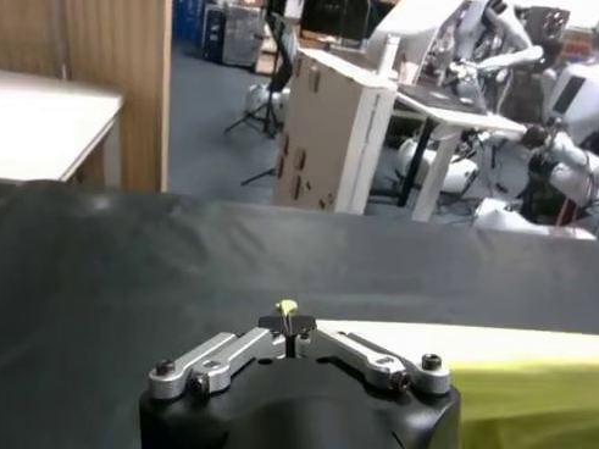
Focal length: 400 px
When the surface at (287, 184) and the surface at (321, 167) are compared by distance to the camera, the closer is the surface at (321, 167).
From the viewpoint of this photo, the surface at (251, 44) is 5.9 m away.
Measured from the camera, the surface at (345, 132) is 1.2 m away.
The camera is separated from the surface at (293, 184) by 1.7 m.
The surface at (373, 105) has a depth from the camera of 1.2 m.
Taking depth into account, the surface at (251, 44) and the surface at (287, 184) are 4.8 m apart.
